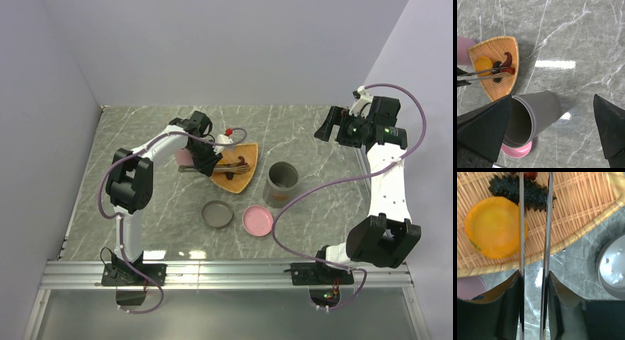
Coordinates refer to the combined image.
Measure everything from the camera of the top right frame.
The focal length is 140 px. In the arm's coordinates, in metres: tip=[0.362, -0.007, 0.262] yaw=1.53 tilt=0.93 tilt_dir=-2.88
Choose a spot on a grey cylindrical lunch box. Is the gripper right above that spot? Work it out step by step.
Grey cylindrical lunch box: pixel (539, 112)
Going straight down, the gripper lands at: (590, 86)
Offset right in the image ≈ -0.082 m
Offset up in the image ≈ -0.048 m
Image right, in the arm's axes = (cos(yaw), sin(yaw)) = (cos(1.53), sin(1.53)) = (0.041, 0.999)
Image up, in the arm's axes = (-sin(yaw), cos(yaw)) = (-0.999, 0.041)
Move = offset right × image right + offset up × image up = -0.082 × (0.041, 0.999) + (-0.048) × (-0.999, 0.041) = (0.045, -0.084) m
New position = tip + move = (0.362, -0.007) + (0.045, -0.084) = (0.407, -0.091) m
Length of the move = √(0.045² + (-0.084)²) = 0.095 m
Lined up (within 0.02 m)? 0.095 ≥ 0.02, so no
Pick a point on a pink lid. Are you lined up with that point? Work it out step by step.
Pink lid: pixel (516, 151)
Going straight down, the gripper lands at: (590, 86)
Offset right in the image ≈ -0.235 m
Offset up in the image ≈ -0.217 m
Image right, in the arm's axes = (cos(yaw), sin(yaw)) = (cos(1.53), sin(1.53)) = (0.041, 0.999)
Image up, in the arm's axes = (-sin(yaw), cos(yaw)) = (-0.999, 0.041)
Move = offset right × image right + offset up × image up = -0.235 × (0.041, 0.999) + (-0.217) × (-0.999, 0.041) = (0.207, -0.244) m
New position = tip + move = (0.362, -0.007) + (0.207, -0.244) = (0.569, -0.251) m
Length of the move = √(0.207² + (-0.244)²) = 0.320 m
Lined up (within 0.02 m)? 0.320 ≥ 0.02, so no
